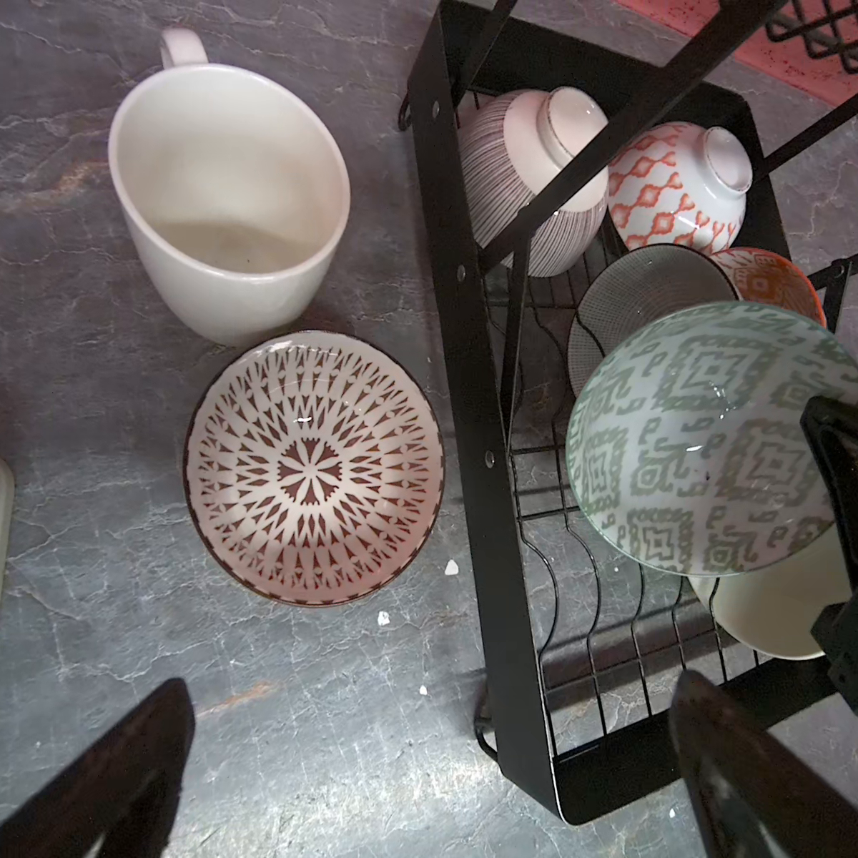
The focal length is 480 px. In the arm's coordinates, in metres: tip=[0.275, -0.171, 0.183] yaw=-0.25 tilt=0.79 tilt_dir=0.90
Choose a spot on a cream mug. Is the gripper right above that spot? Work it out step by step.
Cream mug: pixel (225, 159)
Where the gripper would land: (297, 612)
Gap right in the image: about -0.052 m
Gap up in the image: about 0.184 m
Image right, in the arm's axes = (cos(yaw), sin(yaw)) = (cos(-0.25), sin(-0.25)) = (0.969, -0.247)
Image up, in the arm's axes = (-sin(yaw), cos(yaw)) = (0.247, 0.969)
Move = gap right * image right + gap up * image up = -0.052 * (0.969, -0.247) + 0.184 * (0.247, 0.969) = (-0.005, 0.191) m
New position = tip + move = (0.275, -0.171) + (-0.005, 0.191) = (0.270, 0.020) m
Length of the move = sqrt((-0.005)^2 + 0.191^2) = 0.191 m
Lined up (within 0.02 m)? 0.191 >= 0.02, so no
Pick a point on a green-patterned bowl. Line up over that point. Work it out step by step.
Green-patterned bowl: pixel (697, 484)
Where the gripper would land: (297, 612)
Gap right in the image: about 0.186 m
Gap up in the image: about 0.059 m
Image right, in the arm's axes = (cos(yaw), sin(yaw)) = (cos(-0.25), sin(-0.25)) = (0.969, -0.247)
Image up, in the arm's axes = (-sin(yaw), cos(yaw)) = (0.247, 0.969)
Move = gap right * image right + gap up * image up = 0.186 * (0.969, -0.247) + 0.059 * (0.247, 0.969) = (0.195, 0.011) m
New position = tip + move = (0.275, -0.171) + (0.195, 0.011) = (0.470, -0.160) m
Length of the move = sqrt(0.195^2 + 0.011^2) = 0.195 m
Lined up before the move (within 0.02 m)? 0.195 >= 0.02, so no
